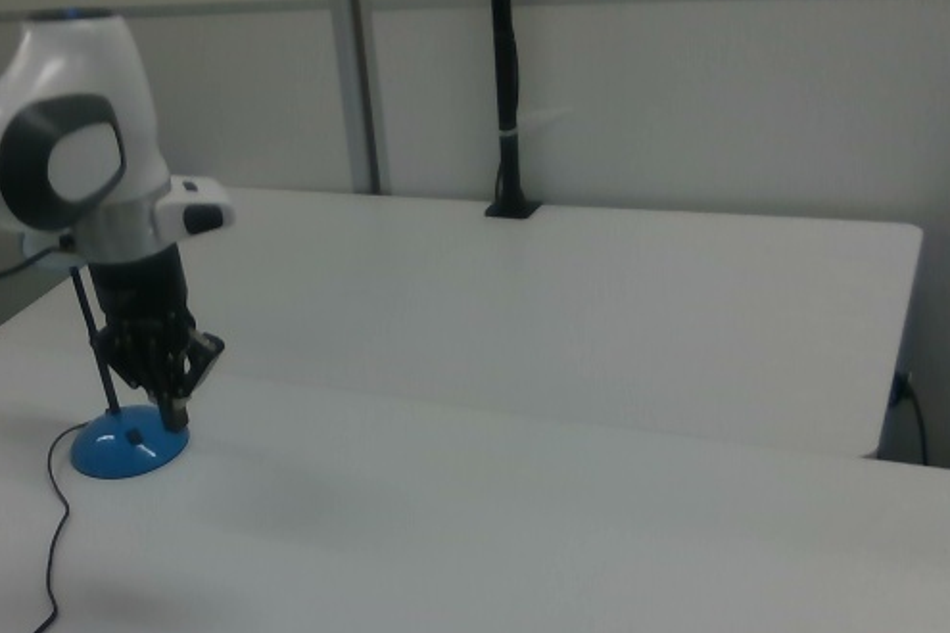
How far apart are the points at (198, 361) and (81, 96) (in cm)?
24.1
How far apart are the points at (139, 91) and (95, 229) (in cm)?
11.0
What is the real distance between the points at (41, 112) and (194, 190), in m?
0.16
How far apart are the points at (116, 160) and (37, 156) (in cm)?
7.2
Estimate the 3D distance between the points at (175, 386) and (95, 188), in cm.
22.8
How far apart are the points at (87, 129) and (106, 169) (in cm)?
3.4
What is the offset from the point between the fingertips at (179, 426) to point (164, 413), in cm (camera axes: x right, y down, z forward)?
-1.1, -1.2, -1.8
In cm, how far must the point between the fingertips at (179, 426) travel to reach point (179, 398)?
3.9
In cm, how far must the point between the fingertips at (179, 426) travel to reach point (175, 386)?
5.1
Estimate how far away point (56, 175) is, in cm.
80.1
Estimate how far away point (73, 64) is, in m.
0.83
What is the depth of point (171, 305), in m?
0.96
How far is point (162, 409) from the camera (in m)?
1.03
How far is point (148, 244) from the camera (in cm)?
91.6
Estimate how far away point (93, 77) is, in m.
0.84
